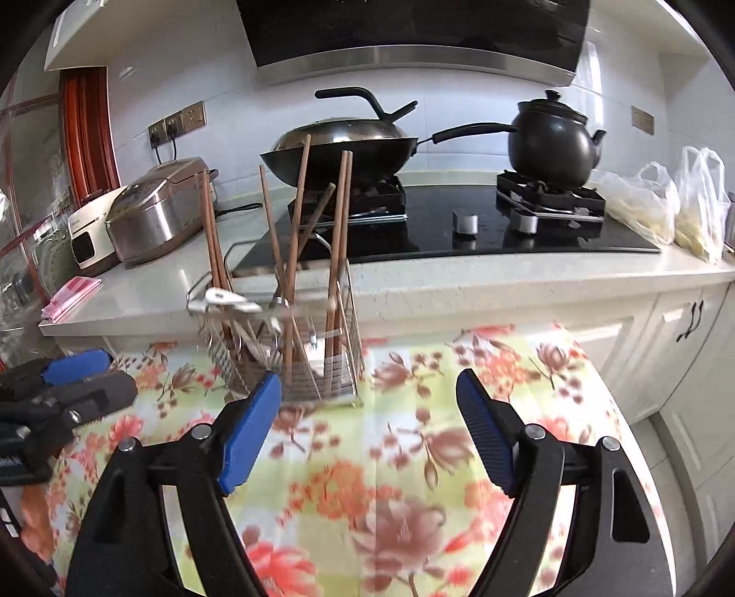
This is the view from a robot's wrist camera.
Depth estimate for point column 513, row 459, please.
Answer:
Point column 513, row 459 sits about 2.5 inches away.
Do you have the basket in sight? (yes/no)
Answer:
yes
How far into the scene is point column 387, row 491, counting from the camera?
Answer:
Roughly 8.3 inches from the viewpoint.
